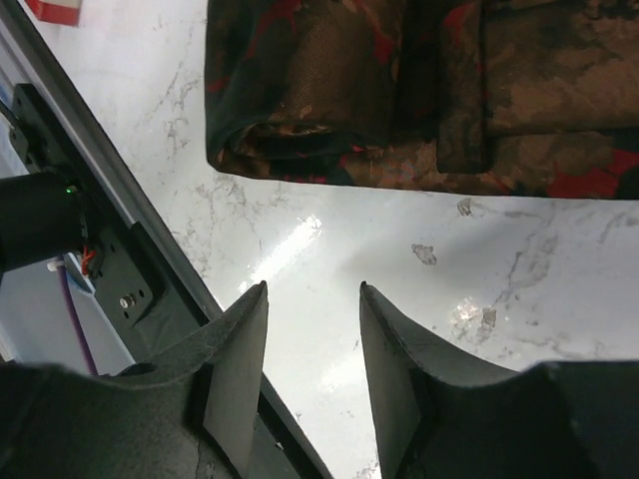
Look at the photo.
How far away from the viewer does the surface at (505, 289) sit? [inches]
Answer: 5.5 in
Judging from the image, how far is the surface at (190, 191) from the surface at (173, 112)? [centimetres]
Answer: 4.5 cm
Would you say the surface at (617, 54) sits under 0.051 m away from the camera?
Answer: no
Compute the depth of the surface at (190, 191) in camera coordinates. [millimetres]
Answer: 229 mm
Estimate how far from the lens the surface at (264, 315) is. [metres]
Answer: 0.139 m
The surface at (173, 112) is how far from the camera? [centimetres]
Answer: 21.6 cm
